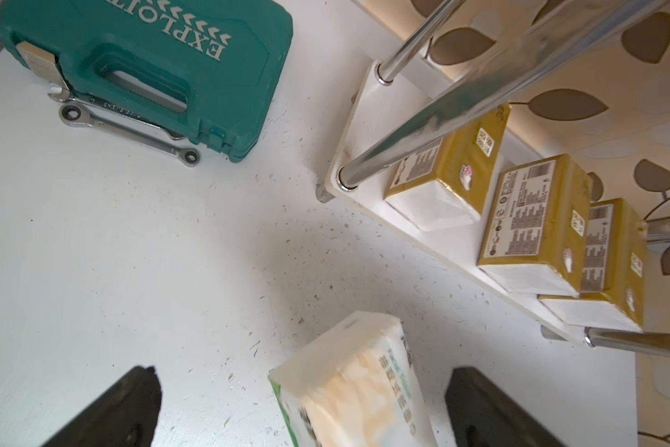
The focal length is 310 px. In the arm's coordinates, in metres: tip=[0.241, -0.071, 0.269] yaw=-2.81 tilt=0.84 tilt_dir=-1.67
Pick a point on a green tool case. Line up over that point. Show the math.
Green tool case: at (118, 4)
Spot straight below the gripper: (200, 325)
Error right in the picture ≈ -0.109 m
Error up in the picture ≈ 0.288 m
Picture right, in the arm's axes = (cos(yaw), sin(yaw)) = (cos(-2.81), sin(-2.81)) = (-0.946, -0.326)
Picture up, in the arm's axes = (-sin(yaw), cos(yaw)) = (0.326, -0.946)
Move = error right × picture right + error up × picture up = -0.109 × (-0.946, -0.326) + 0.288 × (0.326, -0.946) = (0.197, -0.237) m
New position = tip + move = (0.241, -0.071) + (0.197, -0.237) = (0.438, -0.308) m
Distance to move = √(0.197² + (-0.237)²) = 0.308 m
Lined up to begin with (within 0.02 m)? 0.308 ≥ 0.02, so no
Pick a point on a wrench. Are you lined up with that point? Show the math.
Wrench: at (75, 114)
Spot straight below the gripper: (200, 325)
Error right in the picture ≈ -0.140 m
Error up in the picture ≈ 0.197 m
Picture right, in the arm's axes = (cos(yaw), sin(yaw)) = (cos(-2.81), sin(-2.81)) = (-0.946, -0.326)
Picture up, in the arm's axes = (-sin(yaw), cos(yaw)) = (0.326, -0.946)
Move = error right × picture right + error up × picture up = -0.140 × (-0.946, -0.326) + 0.197 × (0.326, -0.946) = (0.197, -0.141) m
New position = tip + move = (0.241, -0.071) + (0.197, -0.141) = (0.438, -0.212) m
Distance to move = √(0.197² + (-0.141)²) = 0.242 m
Lined up (within 0.02 m)? 0.242 ≥ 0.02, so no
